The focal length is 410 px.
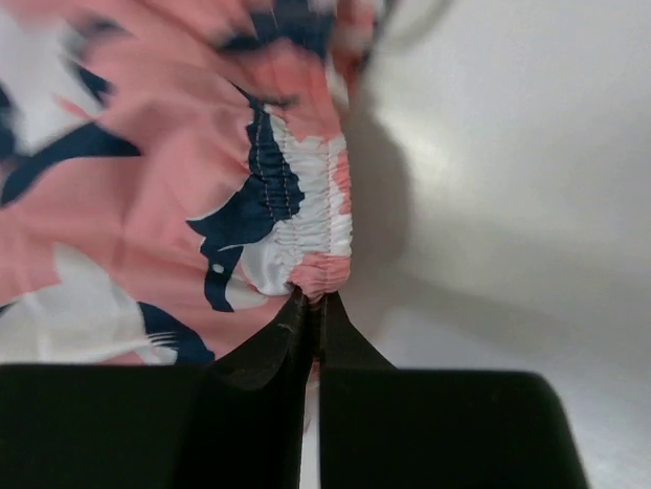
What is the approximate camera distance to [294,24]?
156mm

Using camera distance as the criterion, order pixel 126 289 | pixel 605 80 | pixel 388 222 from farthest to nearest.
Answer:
pixel 126 289 → pixel 388 222 → pixel 605 80

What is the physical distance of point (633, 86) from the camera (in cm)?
12.6

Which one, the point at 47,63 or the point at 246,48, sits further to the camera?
the point at 47,63

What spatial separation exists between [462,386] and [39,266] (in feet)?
0.781

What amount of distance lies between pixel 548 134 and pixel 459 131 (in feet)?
0.097

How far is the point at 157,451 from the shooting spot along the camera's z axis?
0.096 ft

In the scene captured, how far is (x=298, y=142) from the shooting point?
14.4cm

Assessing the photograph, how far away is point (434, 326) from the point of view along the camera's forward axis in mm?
164

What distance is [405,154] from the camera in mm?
156

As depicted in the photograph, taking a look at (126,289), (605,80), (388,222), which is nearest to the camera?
(605,80)

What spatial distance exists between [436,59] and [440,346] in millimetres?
111

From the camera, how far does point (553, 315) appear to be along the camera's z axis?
147 mm

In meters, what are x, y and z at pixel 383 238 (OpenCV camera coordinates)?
(0.023, -0.002, 0.166)

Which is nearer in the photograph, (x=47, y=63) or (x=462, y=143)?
(x=462, y=143)

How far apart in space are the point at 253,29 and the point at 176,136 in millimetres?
56

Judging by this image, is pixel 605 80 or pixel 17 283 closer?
pixel 605 80

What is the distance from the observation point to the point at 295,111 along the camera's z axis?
0.153m

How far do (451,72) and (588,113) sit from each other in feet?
0.156

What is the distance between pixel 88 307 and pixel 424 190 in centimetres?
17.2

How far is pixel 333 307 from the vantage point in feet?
0.393

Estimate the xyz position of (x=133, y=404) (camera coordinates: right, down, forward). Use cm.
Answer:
(-1.5, 1.2, 3.1)

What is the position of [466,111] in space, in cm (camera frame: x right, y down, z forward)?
(5.1, -4.8, 14.5)
